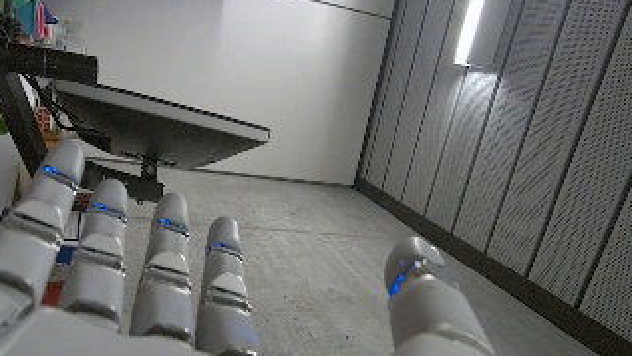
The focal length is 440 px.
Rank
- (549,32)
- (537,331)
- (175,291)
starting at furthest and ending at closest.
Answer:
(549,32)
(537,331)
(175,291)

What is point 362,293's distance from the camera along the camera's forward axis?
141.6 centimetres

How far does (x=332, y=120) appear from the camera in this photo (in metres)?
2.585

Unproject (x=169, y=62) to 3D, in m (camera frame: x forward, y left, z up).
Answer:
(2.149, 0.723, 0.515)

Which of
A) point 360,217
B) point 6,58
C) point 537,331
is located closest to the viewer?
point 6,58

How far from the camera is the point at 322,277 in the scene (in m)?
1.461

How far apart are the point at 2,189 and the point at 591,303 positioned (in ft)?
5.311

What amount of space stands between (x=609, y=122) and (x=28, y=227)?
165.9 centimetres

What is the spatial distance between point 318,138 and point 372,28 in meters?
0.593

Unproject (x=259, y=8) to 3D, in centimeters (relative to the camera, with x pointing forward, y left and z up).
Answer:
(224.6, 29.3, 75.5)

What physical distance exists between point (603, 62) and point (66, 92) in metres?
1.510

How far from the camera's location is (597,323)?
1.410 metres

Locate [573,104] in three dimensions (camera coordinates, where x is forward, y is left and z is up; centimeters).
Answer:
(157.5, -81.0, 20.5)

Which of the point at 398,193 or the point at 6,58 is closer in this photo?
the point at 6,58

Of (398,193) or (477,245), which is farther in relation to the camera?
(398,193)

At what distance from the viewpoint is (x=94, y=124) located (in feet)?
2.597

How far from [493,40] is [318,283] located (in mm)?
1123

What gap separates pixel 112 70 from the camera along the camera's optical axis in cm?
205.8

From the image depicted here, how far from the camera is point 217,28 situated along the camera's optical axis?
2.195 meters

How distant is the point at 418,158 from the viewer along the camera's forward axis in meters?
2.244

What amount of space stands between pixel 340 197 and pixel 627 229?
52.66 inches

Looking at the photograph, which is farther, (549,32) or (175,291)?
(549,32)

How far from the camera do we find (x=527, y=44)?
176.2 cm
